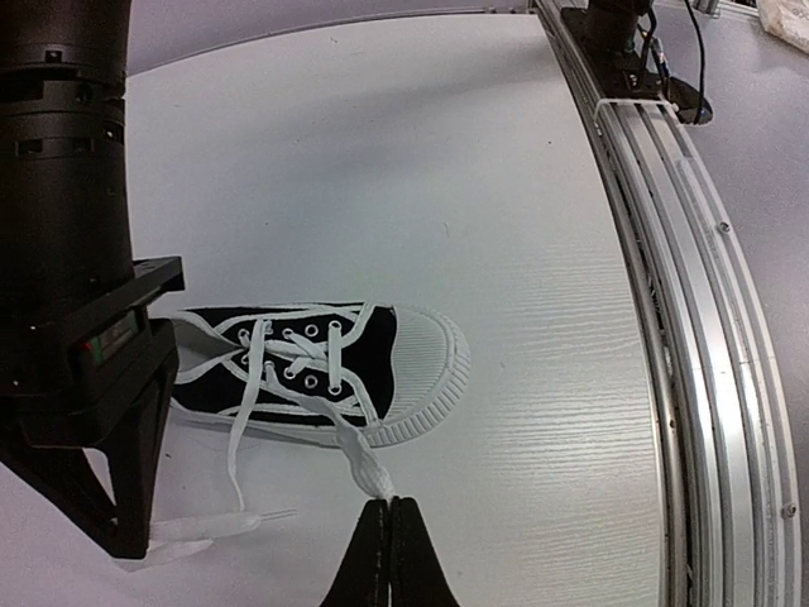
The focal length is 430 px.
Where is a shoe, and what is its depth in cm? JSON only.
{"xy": [388, 366], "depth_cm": 26.8}
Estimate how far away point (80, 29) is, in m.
0.076
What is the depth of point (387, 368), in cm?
26.8
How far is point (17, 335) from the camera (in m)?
0.067
